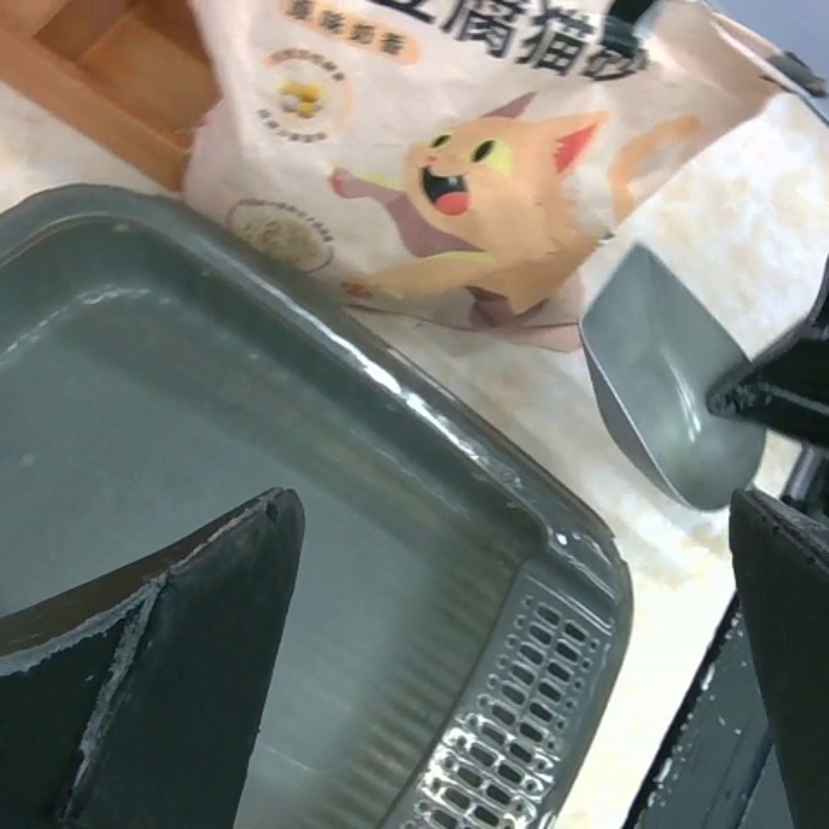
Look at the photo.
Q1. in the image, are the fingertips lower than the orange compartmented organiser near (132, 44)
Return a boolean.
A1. True.

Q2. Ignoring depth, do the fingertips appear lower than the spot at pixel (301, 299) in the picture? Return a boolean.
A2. True.

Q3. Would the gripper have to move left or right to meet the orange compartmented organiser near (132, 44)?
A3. I'd say left.

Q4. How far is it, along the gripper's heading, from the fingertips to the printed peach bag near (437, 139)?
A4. Approx. 21.8 centimetres.

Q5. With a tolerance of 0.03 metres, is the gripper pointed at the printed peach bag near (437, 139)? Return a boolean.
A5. False

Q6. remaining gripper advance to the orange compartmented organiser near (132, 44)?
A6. 34.7 centimetres from the fingertips.

